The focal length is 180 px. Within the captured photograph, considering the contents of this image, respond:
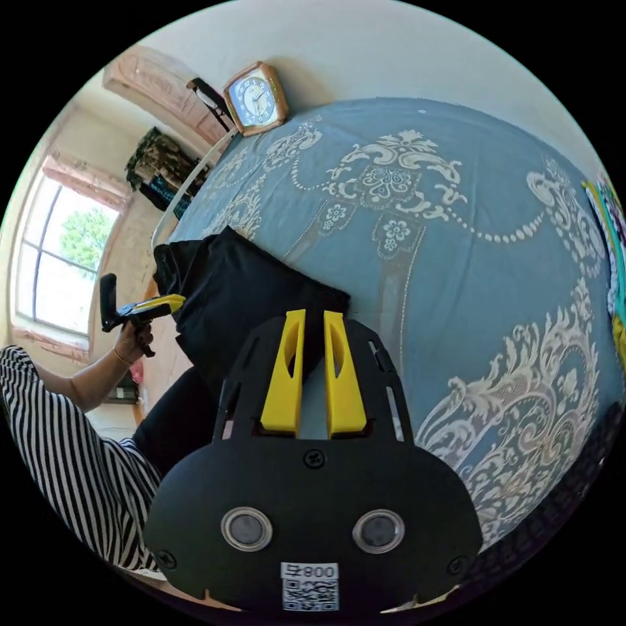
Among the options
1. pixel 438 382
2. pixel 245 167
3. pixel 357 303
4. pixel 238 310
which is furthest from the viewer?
pixel 245 167

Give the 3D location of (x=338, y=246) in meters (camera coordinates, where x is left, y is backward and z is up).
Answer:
(-0.036, -0.265, 0.111)

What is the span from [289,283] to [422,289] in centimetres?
19.0

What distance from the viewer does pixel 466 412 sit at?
0.14 metres

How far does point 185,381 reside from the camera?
1.195 ft

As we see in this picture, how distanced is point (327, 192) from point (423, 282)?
249 millimetres

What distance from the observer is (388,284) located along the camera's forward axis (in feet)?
0.72

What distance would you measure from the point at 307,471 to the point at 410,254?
24.8 cm

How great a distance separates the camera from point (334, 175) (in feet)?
1.00

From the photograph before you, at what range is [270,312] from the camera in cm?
28.0

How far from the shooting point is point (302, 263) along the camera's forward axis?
291 mm

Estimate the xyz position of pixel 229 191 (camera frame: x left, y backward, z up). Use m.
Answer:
(0.307, -0.515, 0.453)

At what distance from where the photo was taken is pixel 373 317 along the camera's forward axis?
0.718ft

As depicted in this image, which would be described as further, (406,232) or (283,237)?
(283,237)

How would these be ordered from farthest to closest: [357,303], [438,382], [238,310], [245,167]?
[245,167], [238,310], [357,303], [438,382]

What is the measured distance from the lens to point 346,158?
303 mm

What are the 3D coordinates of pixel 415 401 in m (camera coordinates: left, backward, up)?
(-0.113, -0.174, -0.092)

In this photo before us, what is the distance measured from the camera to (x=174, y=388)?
1.145ft

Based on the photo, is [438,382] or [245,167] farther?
[245,167]

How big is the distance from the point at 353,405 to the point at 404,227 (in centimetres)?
25.2

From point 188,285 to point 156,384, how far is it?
7.767 feet

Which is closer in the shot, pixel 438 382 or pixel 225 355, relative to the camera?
pixel 438 382

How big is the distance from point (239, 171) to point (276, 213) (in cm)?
43.6
